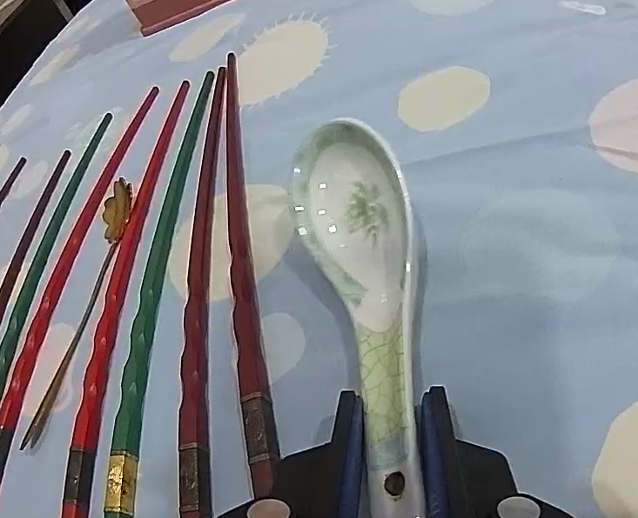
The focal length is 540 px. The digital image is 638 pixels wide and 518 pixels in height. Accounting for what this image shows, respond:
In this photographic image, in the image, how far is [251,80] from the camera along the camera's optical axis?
0.251 m

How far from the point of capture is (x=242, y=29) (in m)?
0.291

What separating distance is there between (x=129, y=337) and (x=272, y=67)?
143 millimetres

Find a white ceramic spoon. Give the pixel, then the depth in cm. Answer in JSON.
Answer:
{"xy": [369, 249], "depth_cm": 14.8}

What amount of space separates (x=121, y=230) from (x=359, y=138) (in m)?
0.114

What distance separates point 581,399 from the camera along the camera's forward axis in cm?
11.0

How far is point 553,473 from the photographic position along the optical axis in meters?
0.103

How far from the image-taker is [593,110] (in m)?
0.154

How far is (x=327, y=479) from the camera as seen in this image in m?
0.077

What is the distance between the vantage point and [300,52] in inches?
9.69

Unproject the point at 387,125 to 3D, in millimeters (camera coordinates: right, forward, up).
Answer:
(24, 190, 48)

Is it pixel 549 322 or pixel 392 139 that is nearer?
pixel 549 322

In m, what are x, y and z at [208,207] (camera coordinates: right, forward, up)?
(-0.043, 0.204, 0.020)

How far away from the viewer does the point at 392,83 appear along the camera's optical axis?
204mm

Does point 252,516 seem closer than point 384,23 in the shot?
Yes

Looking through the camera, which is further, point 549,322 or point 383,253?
point 383,253

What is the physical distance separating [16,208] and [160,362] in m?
0.193

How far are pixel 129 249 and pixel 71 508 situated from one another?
0.102 m
